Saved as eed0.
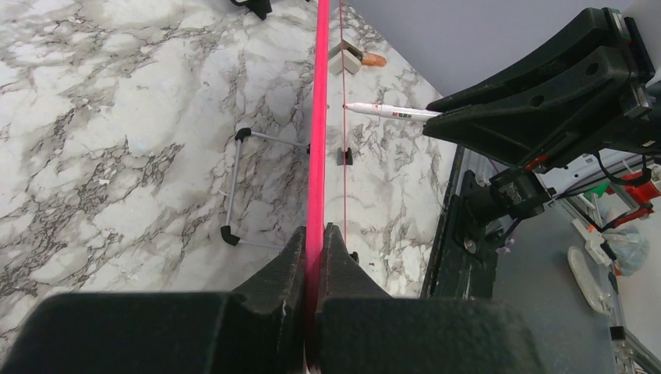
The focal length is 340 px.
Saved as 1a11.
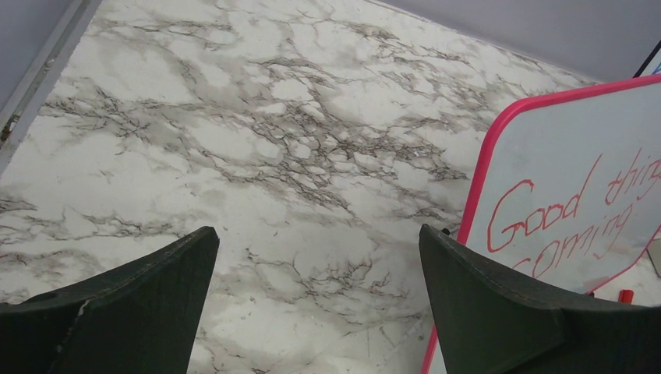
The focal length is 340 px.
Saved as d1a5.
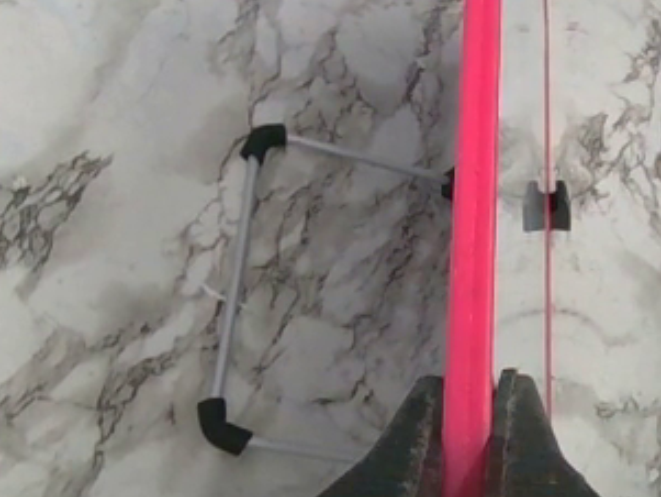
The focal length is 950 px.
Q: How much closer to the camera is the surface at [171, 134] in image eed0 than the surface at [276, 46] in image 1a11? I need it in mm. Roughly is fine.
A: 112 millimetres
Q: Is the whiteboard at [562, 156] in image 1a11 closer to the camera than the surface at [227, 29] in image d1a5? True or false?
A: true
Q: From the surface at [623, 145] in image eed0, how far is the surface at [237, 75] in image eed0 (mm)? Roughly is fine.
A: approximately 439 millimetres
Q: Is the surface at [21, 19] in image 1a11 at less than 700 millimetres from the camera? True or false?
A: true
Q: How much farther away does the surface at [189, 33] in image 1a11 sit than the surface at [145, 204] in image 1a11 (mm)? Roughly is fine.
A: approximately 106 millimetres
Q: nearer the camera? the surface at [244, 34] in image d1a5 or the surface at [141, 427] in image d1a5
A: the surface at [141, 427] in image d1a5
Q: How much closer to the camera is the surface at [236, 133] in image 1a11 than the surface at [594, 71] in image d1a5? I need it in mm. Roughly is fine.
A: 173 millimetres
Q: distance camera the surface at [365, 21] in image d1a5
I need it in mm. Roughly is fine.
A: approximately 527 millimetres
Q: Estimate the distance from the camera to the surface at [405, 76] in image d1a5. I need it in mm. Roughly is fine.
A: approximately 519 millimetres
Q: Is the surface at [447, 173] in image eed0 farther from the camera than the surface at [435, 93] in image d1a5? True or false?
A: true
